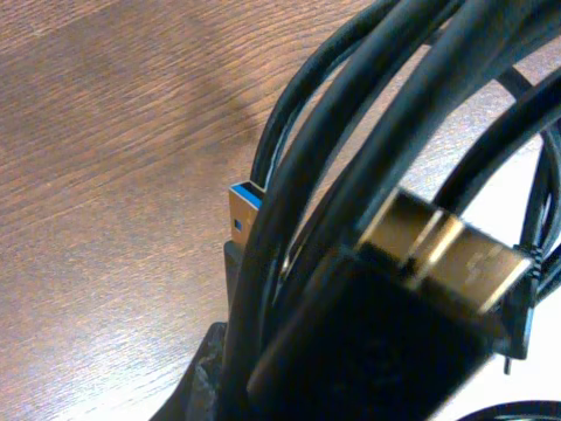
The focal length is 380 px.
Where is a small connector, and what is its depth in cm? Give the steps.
Position in the image: (448, 256)
Endpoints: (373, 220), (504, 292)
Apparent size = √((504 - 373)² + (292 - 220)²) = 149 px
Physical size ≈ 2.1 cm
Distance = focal length × physical size / apparent size = 380 × 2.1 / 149 = 5.4 cm
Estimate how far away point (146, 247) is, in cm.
27.0
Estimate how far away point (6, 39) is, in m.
0.240
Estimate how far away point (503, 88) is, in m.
0.250
